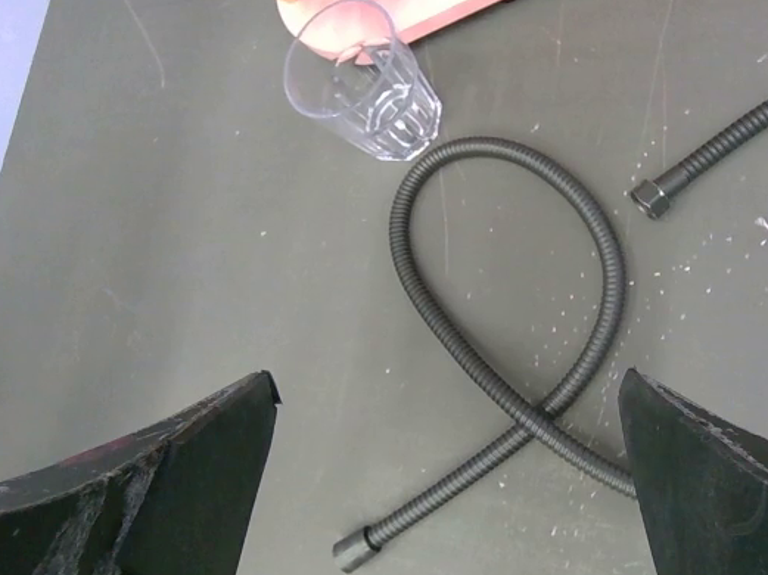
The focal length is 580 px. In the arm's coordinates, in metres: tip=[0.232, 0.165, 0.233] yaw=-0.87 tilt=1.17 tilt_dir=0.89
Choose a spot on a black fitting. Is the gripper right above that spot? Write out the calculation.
Black fitting: pixel (353, 552)
Spot straight below the gripper: (598, 430)
Offset right in the image: about -0.162 m
Offset up in the image: about -0.077 m
Image right, in the arm's axes = (cos(yaw), sin(yaw)) = (cos(-0.87), sin(-0.87)) = (0.645, -0.764)
Image up, in the arm's axes = (-sin(yaw), cos(yaw)) = (0.764, 0.645)
Move = offset right * image right + offset up * image up = -0.162 * (0.645, -0.764) + (-0.077) * (0.764, 0.645) = (-0.163, 0.074) m
New position = tip + move = (0.232, 0.165) + (-0.163, 0.074) = (0.069, 0.239) m
Length of the move = sqrt((-0.163)^2 + 0.074^2) = 0.179 m
Lined up (within 0.02 m)? 0.179 >= 0.02, so no
